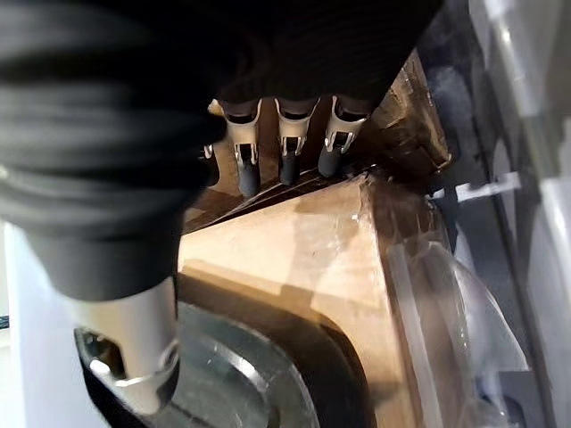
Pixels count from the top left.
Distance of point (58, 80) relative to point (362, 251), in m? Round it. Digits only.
0.13
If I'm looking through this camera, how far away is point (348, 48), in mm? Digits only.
68
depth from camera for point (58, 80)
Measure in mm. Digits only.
41
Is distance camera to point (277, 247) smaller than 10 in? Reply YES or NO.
YES
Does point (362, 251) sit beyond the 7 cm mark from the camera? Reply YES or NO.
YES
